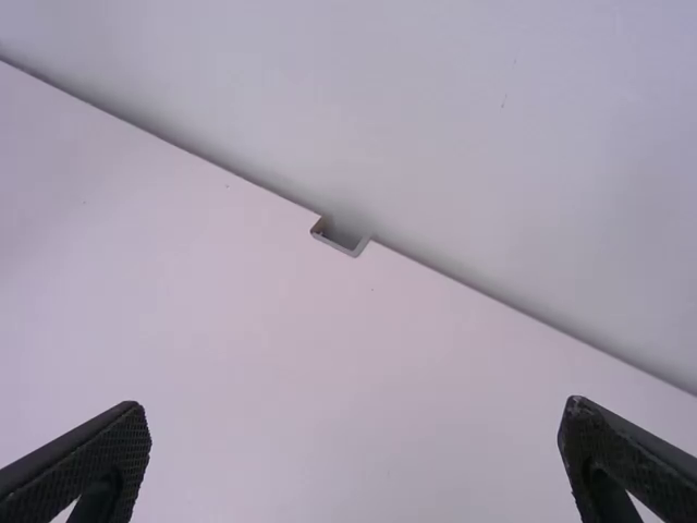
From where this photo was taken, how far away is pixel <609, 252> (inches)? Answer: 14.2 in
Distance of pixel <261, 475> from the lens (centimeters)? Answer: 34.7 cm
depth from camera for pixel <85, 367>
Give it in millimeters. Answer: 390 mm
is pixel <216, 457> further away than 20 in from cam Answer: Nope
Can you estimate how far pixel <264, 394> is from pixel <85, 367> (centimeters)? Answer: 16.8 cm
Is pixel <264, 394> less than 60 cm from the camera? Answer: Yep
